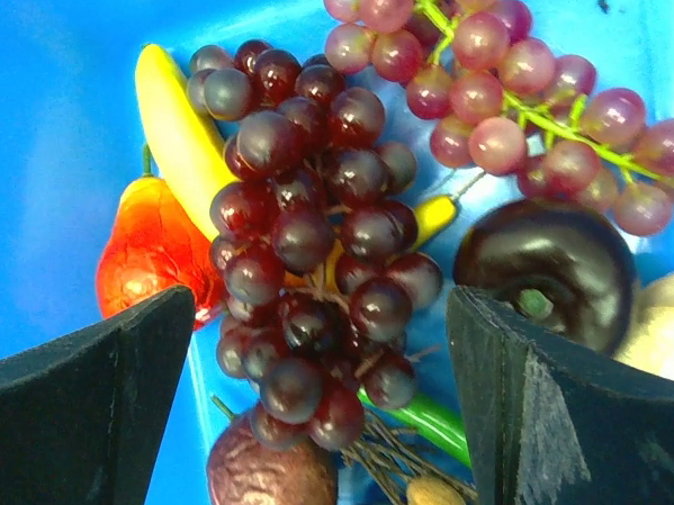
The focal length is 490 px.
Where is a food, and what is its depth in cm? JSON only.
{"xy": [545, 252], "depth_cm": 14.6}
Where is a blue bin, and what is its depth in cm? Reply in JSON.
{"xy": [5, 133], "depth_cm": 19.0}
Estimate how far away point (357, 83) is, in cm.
21.4
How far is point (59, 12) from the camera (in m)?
0.20
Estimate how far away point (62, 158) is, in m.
0.21
